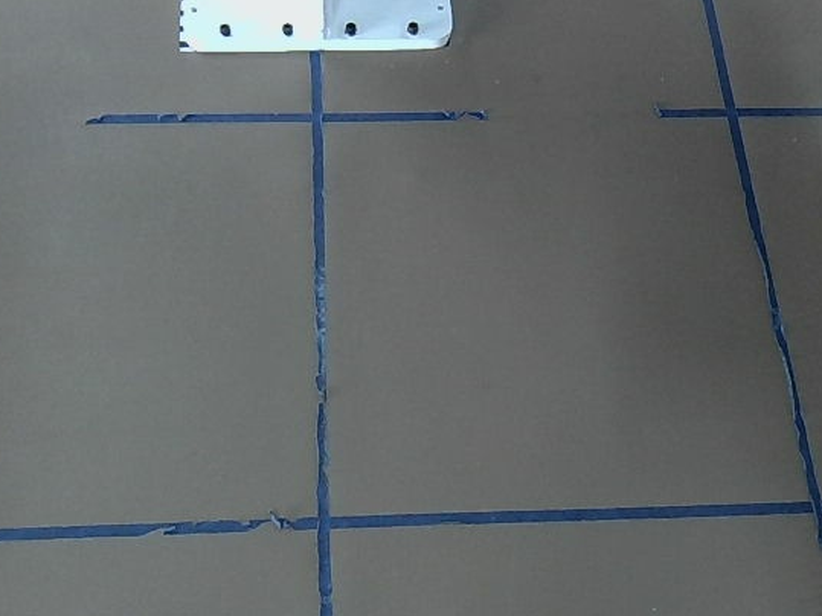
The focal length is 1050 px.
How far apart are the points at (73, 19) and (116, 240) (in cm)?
25.8
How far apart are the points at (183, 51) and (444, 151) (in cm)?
27.4
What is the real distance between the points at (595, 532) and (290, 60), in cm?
53.5
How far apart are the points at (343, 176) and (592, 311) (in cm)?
26.0
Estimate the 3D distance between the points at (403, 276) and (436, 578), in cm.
27.0
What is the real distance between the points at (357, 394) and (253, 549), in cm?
15.7
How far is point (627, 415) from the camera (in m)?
0.89
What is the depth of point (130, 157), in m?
0.97
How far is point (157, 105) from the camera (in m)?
0.99
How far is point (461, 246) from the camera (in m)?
0.94
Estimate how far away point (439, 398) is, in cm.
88.4
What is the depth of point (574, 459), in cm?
86.7
